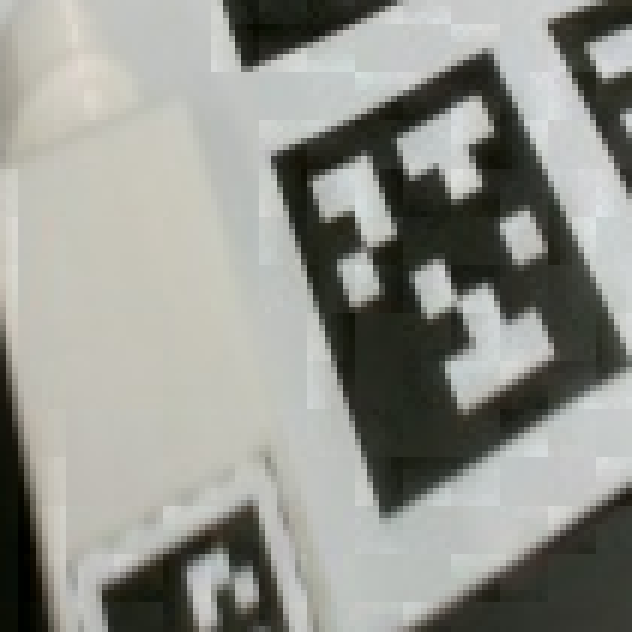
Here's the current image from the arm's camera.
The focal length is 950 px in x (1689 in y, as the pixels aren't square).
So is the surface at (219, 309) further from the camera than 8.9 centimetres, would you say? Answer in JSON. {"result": true}
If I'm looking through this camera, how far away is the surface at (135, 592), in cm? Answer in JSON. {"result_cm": 11.2}
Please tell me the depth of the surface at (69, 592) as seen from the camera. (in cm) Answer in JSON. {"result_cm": 11.1}
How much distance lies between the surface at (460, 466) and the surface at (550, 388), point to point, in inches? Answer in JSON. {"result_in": 0.8}
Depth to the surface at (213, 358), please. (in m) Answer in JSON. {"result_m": 0.126}
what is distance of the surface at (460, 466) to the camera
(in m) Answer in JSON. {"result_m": 0.157}
